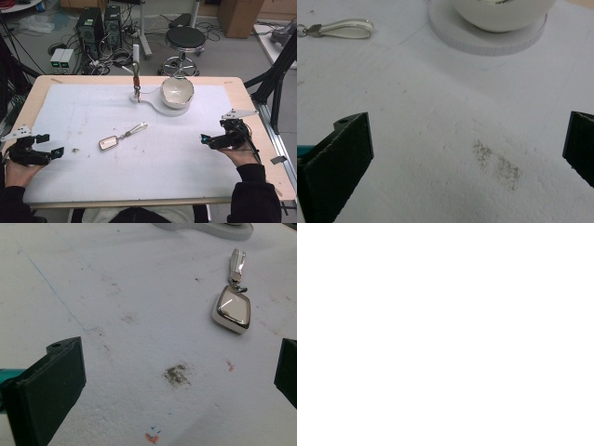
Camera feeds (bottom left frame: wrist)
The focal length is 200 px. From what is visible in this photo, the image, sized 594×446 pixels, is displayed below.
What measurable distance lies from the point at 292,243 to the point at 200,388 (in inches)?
20.12

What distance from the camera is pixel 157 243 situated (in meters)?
0.324

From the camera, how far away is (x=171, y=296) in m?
0.239

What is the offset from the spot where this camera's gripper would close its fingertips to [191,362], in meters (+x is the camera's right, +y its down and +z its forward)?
(0.023, 0.018, 0.068)

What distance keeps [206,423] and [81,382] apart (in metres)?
0.102

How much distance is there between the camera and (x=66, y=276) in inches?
8.92

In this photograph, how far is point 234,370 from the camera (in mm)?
184

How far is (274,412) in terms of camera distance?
163 mm

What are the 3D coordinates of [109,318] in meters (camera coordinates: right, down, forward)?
(-0.037, -0.016, 0.198)

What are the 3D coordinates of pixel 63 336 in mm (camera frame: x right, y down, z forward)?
(-72, 1, 176)

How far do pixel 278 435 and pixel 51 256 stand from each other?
0.292 m

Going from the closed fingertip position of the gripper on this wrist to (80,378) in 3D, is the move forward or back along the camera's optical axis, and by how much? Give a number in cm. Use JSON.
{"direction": "back", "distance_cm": 2.2}

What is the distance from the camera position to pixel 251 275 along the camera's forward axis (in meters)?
0.314

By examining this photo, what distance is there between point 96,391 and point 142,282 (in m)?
0.147

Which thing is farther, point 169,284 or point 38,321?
point 169,284

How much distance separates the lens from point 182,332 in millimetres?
203

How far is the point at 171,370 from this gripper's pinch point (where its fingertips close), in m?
0.064

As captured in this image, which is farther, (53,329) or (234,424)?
(53,329)

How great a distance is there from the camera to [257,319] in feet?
0.788

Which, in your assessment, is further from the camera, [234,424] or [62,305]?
[62,305]

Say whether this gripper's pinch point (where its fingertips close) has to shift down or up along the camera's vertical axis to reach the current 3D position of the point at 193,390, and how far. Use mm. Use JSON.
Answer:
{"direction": "down", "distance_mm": 38}

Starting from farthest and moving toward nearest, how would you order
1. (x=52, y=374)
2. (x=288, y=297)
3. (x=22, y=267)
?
(x=288, y=297) → (x=22, y=267) → (x=52, y=374)

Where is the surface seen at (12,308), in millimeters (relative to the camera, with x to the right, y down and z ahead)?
(-121, -24, 185)

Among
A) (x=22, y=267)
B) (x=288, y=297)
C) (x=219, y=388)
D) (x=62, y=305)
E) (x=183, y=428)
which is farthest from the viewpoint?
(x=288, y=297)

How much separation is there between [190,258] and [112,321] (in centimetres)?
18.5

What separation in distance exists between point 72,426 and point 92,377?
36 millimetres

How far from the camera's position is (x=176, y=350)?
0.187 meters
